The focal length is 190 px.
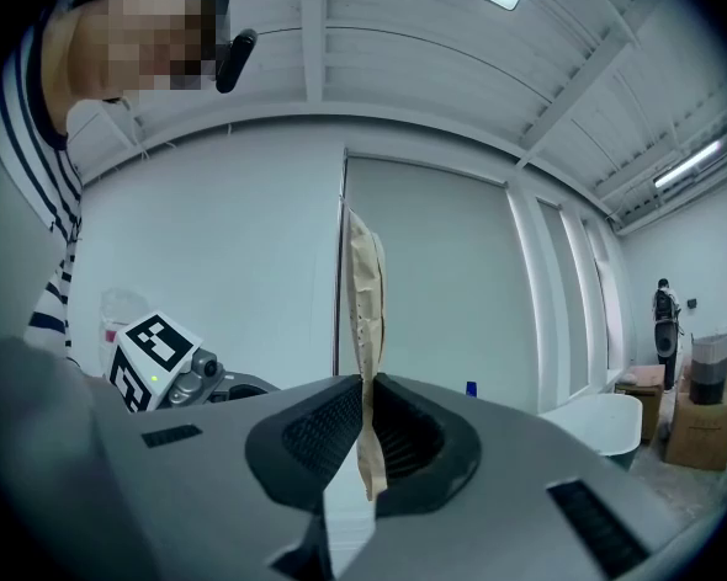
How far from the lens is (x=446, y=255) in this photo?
3.820ft

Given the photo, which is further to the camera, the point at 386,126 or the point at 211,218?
the point at 386,126

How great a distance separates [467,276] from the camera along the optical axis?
1153 millimetres

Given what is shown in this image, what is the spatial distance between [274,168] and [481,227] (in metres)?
1.56

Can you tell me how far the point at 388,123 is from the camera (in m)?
1.17

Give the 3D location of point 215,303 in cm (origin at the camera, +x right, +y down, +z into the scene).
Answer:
(-73.3, 7.1, 78.3)

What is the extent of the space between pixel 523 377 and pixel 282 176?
7.033ft

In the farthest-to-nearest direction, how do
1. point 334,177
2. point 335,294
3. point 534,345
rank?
point 534,345 → point 334,177 → point 335,294

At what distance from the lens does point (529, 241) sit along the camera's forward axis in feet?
4.03

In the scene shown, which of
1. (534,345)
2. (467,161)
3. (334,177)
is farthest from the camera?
(467,161)

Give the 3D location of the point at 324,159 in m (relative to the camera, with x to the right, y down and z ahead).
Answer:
(-0.257, -0.846, 1.030)

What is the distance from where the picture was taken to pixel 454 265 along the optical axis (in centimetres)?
115.6

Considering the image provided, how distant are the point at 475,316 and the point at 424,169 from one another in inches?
48.50

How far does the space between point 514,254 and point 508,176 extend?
2.661 ft

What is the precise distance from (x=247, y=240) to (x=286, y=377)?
70.5 cm

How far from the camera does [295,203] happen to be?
93.7 centimetres

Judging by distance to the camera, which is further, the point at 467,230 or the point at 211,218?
the point at 467,230

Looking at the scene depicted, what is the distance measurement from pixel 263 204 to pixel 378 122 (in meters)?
1.14

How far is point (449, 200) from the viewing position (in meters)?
1.28

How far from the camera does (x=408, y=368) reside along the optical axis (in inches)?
38.49

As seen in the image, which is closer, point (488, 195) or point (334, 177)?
point (334, 177)

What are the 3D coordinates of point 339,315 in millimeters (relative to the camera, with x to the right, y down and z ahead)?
(-129, 136, 989)

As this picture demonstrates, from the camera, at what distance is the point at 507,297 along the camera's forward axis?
1162 mm
